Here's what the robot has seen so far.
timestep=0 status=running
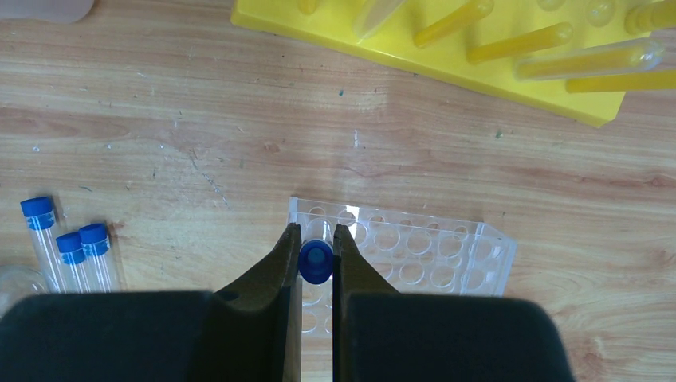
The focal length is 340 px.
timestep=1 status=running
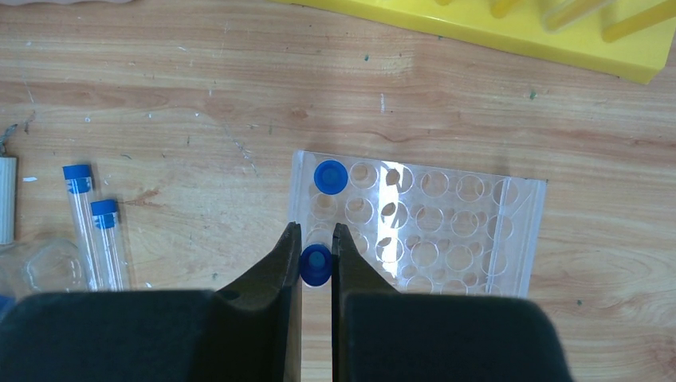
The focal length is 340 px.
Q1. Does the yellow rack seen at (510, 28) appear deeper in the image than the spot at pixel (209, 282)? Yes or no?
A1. No

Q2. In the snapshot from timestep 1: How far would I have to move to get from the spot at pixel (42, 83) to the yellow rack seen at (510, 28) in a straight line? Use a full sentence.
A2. A straight line from the spot at pixel (42, 83) to the yellow rack seen at (510, 28) would be 281 mm long.

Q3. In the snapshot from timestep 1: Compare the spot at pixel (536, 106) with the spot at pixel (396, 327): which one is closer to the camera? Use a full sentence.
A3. In the depth comparison of the spot at pixel (536, 106) and the spot at pixel (396, 327), the closer one is the spot at pixel (396, 327).

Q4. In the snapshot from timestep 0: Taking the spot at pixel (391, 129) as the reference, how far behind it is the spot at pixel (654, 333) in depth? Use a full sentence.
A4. Measured from the camera, the spot at pixel (654, 333) sits behind the spot at pixel (391, 129) by 56 mm.

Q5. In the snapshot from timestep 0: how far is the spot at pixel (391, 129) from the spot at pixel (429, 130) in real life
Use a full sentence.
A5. As the crow flies, the spot at pixel (429, 130) to the spot at pixel (391, 129) is 24 mm.

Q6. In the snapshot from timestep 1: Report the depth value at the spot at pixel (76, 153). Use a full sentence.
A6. The spot at pixel (76, 153) sits 213 mm from the camera.

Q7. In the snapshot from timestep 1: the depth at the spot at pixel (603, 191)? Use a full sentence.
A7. The spot at pixel (603, 191) has a depth from the camera of 212 mm.

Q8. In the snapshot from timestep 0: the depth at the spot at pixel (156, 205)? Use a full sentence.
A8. The spot at pixel (156, 205) lies at roughly 207 mm from the camera.

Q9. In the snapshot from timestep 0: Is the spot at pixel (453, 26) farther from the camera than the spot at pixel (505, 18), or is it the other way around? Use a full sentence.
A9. Out of the spot at pixel (453, 26) and the spot at pixel (505, 18), the one further from the camera is the spot at pixel (505, 18).

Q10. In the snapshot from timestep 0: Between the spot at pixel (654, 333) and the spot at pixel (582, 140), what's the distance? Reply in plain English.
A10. Straight-line distance, the spot at pixel (654, 333) to the spot at pixel (582, 140): 174 mm.

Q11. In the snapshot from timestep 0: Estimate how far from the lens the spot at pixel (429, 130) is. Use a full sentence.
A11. The spot at pixel (429, 130) sits 212 mm from the camera.

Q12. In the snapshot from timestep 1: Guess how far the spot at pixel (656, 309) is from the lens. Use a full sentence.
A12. Judging by eye, the spot at pixel (656, 309) is 217 mm from the camera.

